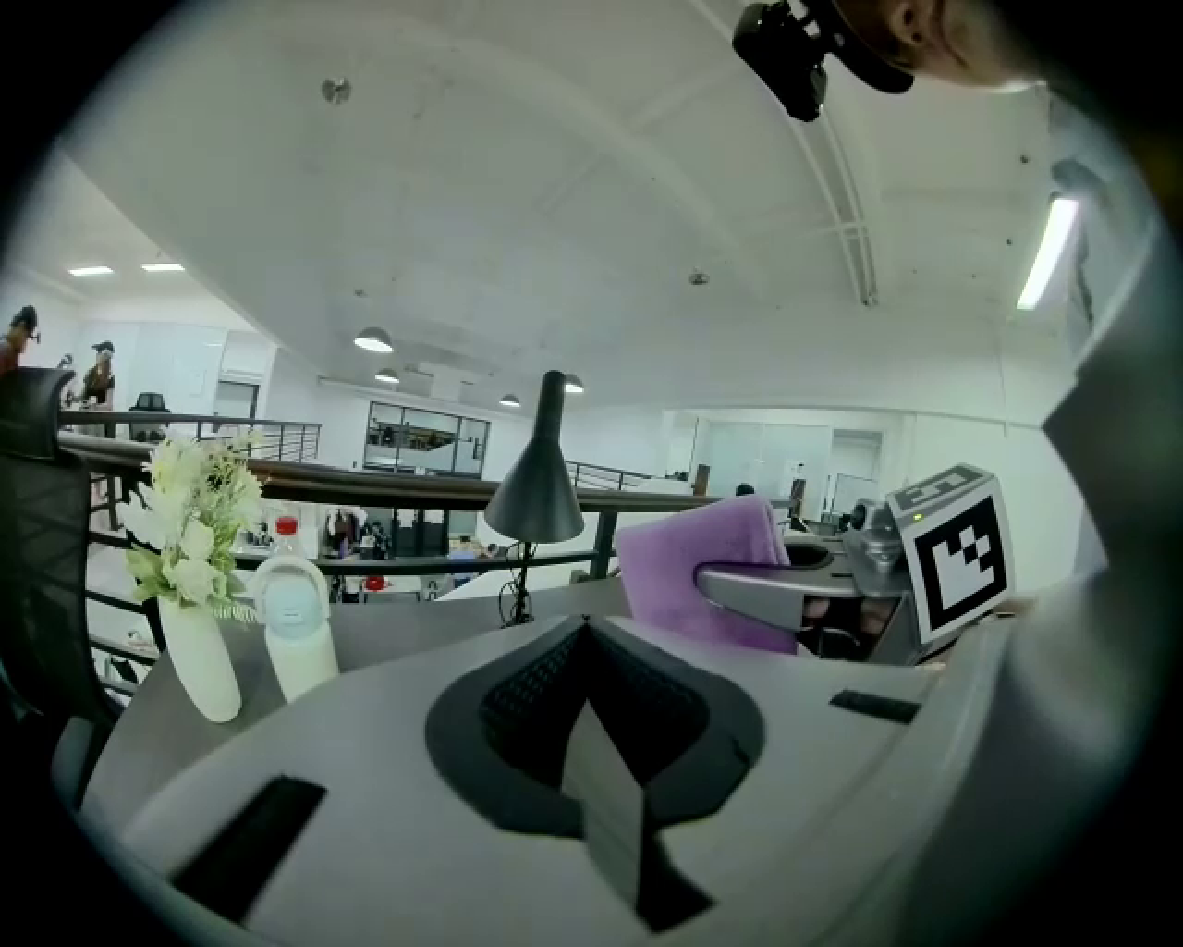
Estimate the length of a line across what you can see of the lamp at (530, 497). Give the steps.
Actual size ≈ 12.2 cm
Endpoints: (488, 502), (575, 492)
Size in the image = √((575 − 488)² + (502 − 492)²) = 88 px
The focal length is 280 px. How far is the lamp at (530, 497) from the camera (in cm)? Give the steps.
Depth = focal length × actual size ÷ size in the image = 280 × 12.2 ÷ 88 = 38.8 cm
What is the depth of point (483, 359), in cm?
587.4
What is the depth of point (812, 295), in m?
2.667
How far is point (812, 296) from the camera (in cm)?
269.3
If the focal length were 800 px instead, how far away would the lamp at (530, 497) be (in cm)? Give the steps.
Depth = focal length × actual size ÷ size in the image = 800 × 12.2 ÷ 88 = 110.9 cm
